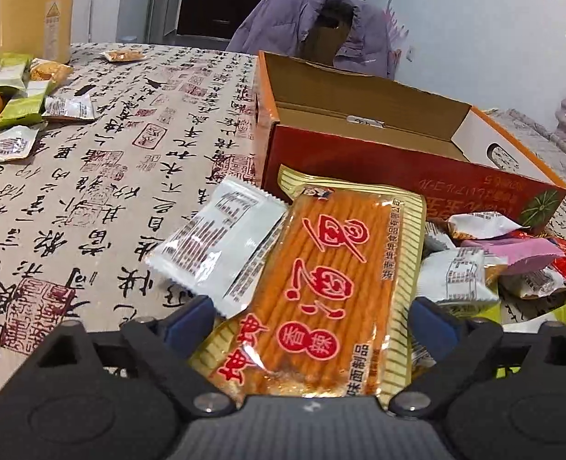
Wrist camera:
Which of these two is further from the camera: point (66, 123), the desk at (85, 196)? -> point (66, 123)
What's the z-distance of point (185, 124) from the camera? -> 13.2 inches
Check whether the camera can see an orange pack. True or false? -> true
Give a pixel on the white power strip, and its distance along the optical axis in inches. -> not in view
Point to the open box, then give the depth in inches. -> (408, 150), 8.8 inches
